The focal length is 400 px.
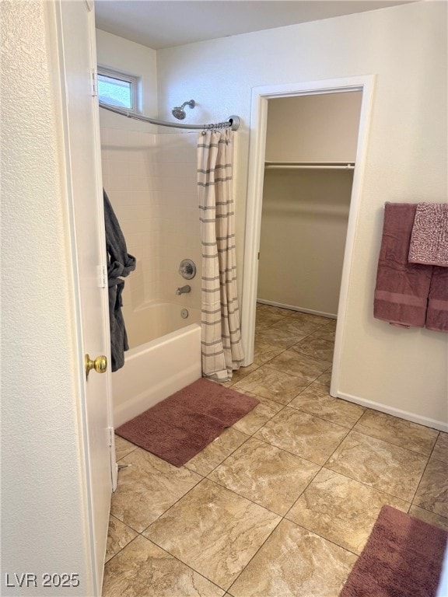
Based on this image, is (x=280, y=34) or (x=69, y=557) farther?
(x=280, y=34)

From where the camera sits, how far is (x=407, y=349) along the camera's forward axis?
8.32 ft

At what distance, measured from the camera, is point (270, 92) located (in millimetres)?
2686

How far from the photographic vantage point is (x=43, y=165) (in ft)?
2.69

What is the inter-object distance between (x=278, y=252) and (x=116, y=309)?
3.03 metres

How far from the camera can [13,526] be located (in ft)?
3.30

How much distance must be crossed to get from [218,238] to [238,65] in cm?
119

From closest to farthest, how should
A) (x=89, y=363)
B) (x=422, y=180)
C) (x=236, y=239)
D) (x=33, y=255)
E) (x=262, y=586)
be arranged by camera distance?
(x=33, y=255)
(x=89, y=363)
(x=262, y=586)
(x=422, y=180)
(x=236, y=239)

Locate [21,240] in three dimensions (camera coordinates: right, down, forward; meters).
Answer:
(-0.42, -0.12, 0.84)

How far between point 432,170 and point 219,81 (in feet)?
5.28

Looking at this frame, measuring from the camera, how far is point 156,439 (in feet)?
7.55

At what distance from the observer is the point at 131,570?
1.54 metres

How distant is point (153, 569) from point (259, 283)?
3598 mm

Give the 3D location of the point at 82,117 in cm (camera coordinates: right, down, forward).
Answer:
(-41, -53, 117)

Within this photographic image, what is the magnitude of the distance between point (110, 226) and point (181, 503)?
4.31 ft

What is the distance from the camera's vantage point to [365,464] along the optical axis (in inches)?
86.3

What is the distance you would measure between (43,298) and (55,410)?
29 cm

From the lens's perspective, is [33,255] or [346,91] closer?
[33,255]

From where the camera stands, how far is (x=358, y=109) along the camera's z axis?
3828 mm

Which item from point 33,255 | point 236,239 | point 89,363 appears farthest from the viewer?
point 236,239

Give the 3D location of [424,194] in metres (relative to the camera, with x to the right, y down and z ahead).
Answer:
(1.16, -0.60, 2.31)

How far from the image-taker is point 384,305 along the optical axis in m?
2.48

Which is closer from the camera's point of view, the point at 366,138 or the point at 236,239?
the point at 366,138
